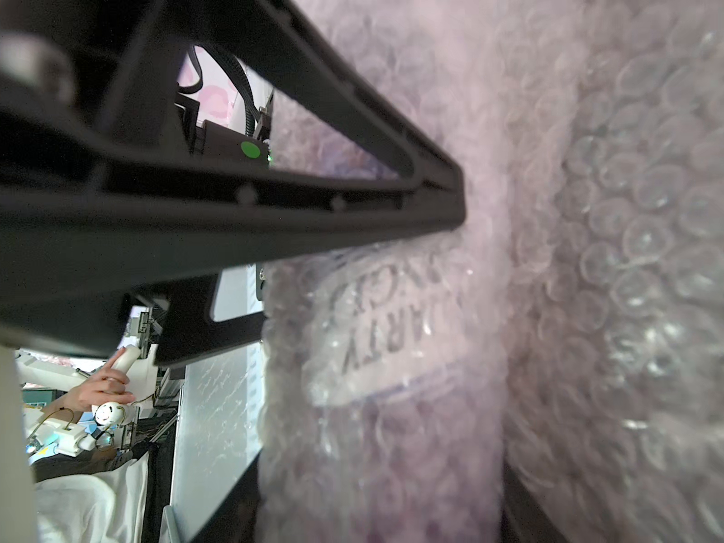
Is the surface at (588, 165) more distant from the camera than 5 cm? Yep.
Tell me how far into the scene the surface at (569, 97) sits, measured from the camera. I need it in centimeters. 7.8 cm or so.
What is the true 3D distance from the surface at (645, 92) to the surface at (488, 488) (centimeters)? About 9.2 cm, straight-line.
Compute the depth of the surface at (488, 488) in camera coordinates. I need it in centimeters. Approximately 6.8 cm.
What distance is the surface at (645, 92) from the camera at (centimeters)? Roughly 6.6 cm from the viewpoint.
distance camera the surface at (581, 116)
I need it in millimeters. Estimated at 75 mm.
